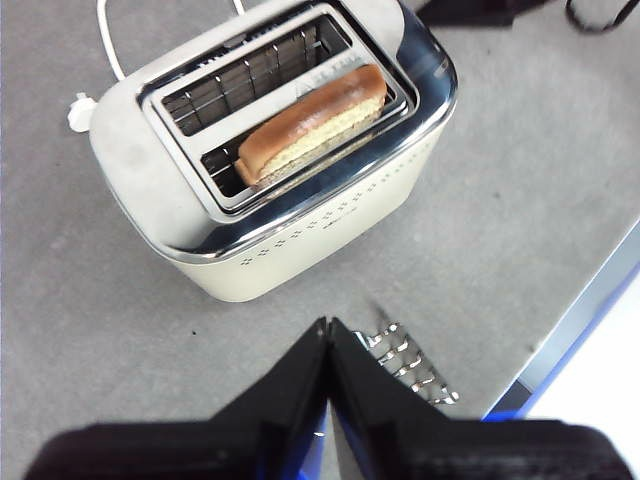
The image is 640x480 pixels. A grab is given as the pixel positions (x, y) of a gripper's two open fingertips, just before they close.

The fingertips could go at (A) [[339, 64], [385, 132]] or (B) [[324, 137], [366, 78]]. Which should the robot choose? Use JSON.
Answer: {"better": "A", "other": "too_narrow"}

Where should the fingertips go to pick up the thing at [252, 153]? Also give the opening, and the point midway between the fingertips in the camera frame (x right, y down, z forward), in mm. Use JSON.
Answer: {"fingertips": [[295, 97], [340, 153]], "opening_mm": 52, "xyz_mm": [-7, -78, 308]}

